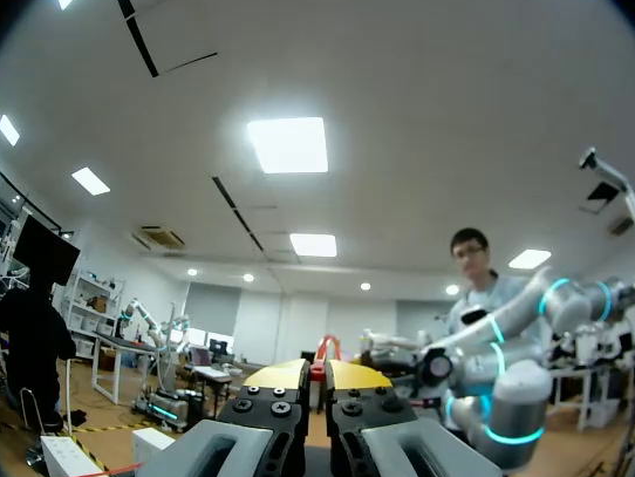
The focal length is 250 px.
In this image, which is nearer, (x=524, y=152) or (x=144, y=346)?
(x=524, y=152)

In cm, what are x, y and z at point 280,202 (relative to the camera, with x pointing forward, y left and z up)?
(271.2, 40.7, 40.3)

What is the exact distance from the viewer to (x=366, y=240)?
3276mm

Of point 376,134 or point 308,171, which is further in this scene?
point 308,171

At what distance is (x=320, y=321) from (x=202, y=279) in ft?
8.995

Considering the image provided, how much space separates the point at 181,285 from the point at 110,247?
7.058ft

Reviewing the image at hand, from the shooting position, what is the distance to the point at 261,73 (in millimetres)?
1369

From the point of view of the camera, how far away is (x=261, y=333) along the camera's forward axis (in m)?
4.553

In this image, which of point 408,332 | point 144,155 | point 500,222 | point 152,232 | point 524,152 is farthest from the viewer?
point 408,332

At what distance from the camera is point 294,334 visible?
4.503 metres

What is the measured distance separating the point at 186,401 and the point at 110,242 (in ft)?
11.866

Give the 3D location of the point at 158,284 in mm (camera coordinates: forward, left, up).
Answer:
(4883, 3718, -1007)

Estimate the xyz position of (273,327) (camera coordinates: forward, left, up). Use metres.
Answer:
(4.587, 0.866, -1.733)

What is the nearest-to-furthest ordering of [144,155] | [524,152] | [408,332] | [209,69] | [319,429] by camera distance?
[209,69] < [524,152] < [144,155] < [319,429] < [408,332]

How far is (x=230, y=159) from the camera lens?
2.146 metres

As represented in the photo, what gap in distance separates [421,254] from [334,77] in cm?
285.2

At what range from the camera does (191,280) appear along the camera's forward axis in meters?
5.116

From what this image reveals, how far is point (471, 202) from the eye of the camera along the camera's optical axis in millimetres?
2286

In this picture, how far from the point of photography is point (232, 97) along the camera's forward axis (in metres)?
1.544

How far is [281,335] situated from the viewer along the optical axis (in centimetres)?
450.3

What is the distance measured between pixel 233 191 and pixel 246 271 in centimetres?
216.3

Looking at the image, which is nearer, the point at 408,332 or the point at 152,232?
the point at 152,232

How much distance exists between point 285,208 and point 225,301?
3091 millimetres
